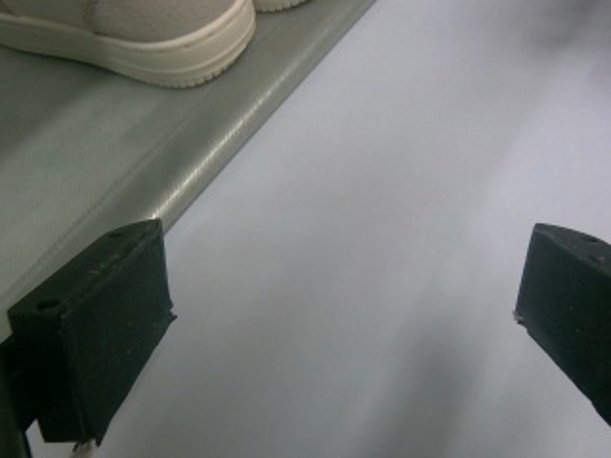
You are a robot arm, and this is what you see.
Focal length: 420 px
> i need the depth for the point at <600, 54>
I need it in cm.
Approx. 17 cm
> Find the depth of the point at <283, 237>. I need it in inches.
Approx. 6 in
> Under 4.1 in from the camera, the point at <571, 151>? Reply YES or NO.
NO
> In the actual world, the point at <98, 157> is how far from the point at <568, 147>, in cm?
Approx. 18 cm
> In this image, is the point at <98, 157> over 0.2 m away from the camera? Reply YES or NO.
NO
